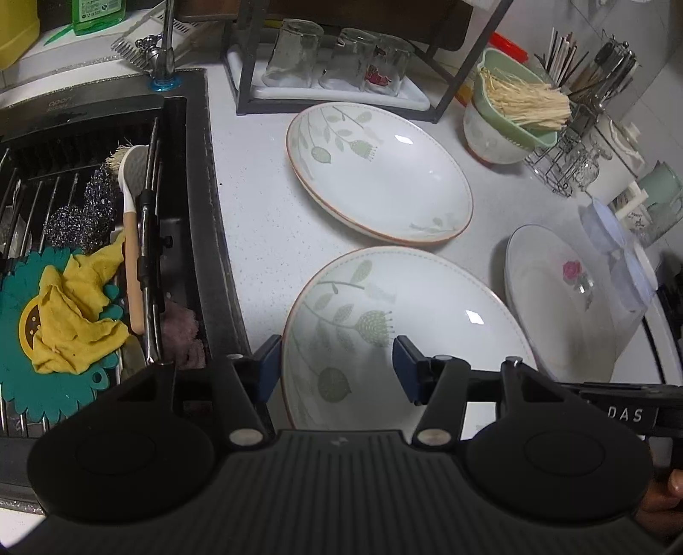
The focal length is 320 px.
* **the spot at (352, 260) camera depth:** 20.6 cm
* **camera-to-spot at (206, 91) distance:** 30.5 cm
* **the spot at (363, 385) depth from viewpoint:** 19.2 cm
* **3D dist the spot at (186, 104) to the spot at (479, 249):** 34.7 cm
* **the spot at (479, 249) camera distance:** 30.7 cm
